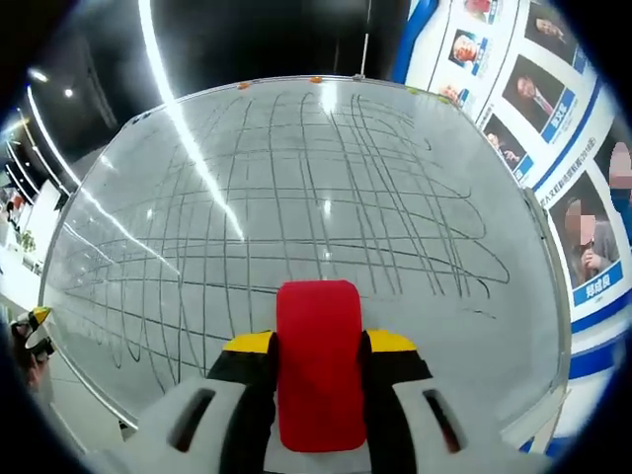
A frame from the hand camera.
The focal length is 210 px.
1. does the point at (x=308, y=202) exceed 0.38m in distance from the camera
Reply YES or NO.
NO
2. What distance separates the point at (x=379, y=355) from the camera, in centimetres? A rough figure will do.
8cm
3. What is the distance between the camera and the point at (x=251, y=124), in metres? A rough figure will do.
0.24m
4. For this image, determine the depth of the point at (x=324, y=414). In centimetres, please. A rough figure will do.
8cm
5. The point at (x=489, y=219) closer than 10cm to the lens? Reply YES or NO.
NO
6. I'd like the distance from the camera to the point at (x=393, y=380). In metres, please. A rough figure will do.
0.06m
